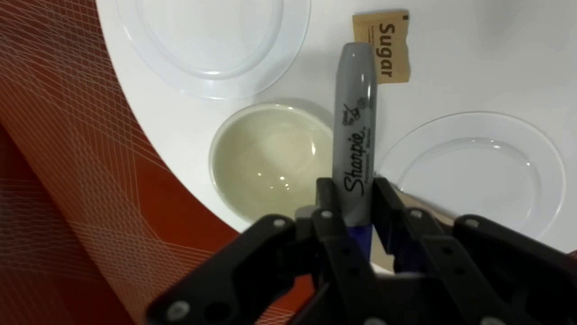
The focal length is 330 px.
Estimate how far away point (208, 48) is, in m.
0.32
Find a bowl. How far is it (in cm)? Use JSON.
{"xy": [271, 147], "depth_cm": 34.6}
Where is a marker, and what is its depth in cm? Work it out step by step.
Position in the image: (355, 97)
Edge pixels: (333, 148), (374, 150)
Size in the image = √((374 - 333)² + (150 - 148)²) = 41 px
Real size ≈ 1.9 cm
Depth = focal length × real size / size in the image = 330 × 1.9 / 41 = 15.3 cm
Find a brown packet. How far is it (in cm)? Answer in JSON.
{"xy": [381, 27], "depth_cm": 28.5}
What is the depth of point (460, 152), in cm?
32.4
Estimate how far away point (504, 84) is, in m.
0.29
